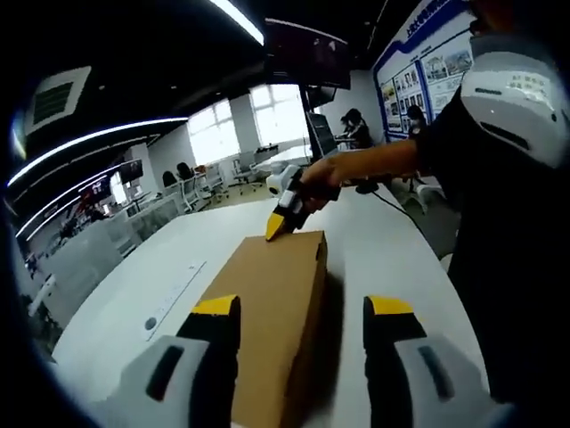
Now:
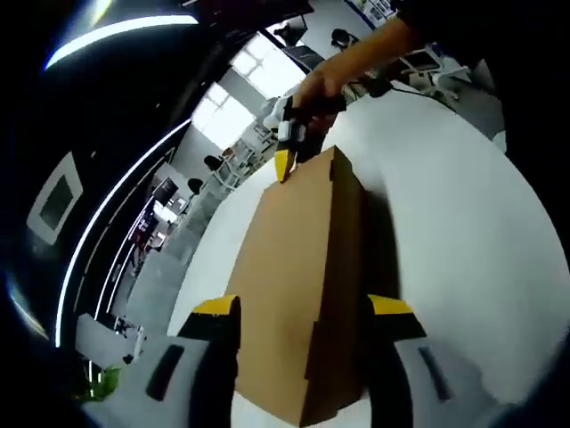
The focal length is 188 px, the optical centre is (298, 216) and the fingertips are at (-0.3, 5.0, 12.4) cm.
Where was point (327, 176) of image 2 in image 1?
[313, 256]
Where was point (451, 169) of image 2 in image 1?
[400, 275]
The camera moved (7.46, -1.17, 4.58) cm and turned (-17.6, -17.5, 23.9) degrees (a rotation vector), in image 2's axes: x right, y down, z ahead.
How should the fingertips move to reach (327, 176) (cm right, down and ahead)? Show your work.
Match in image 1: (313, 256)
Lens distortion: small
With the camera's turn undone = (313, 256) rotated by (17.6, 17.5, -23.9) degrees = (376, 177)
Disparity in x = 376 - 327 = 49 px
Pixels from centre = 376 - 298 = 78 px
Depth = (focal length * move right - pixels from centre * move ahead) / disparity = (188 * 7.46 - 78 * 4.58) / 49 = (1402.48 - 357.24) / 49 = 1045.24 / 49 = 21.3 cm
Right of the camera = (x - centre x) * depth / focal length = (327 - 298) * 21.3 / 188 = 3.3 cm
Down from the camera = (y - centre y) * depth / focal length = (176 - 216) * 21.3 / 188 = -4.5 cm
Offset = (right, down, depth) - fingertips = (3.3, -4.5, 21.3) - (-0.3, 5.0, 12.4) = (3.6, -9.5, 8.9) cm
Would closing now pinch that exact spot? no
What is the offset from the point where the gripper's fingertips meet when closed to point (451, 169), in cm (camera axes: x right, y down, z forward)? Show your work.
Match in image 1: (400, 275)
Lens distortion: too large to triangulate
Estimated depth ~ 18.3 cm
Right of the camera ~ 20.6 cm
Down from the camera ~ -6.2 cm
Offset = (right, down, depth) - fingertips = (20.6, -6.2, 18.3) - (-0.3, 5.0, 12.4) = (20.9, -11.2, 5.9) cm
Would closing now pinch that exact spot? no
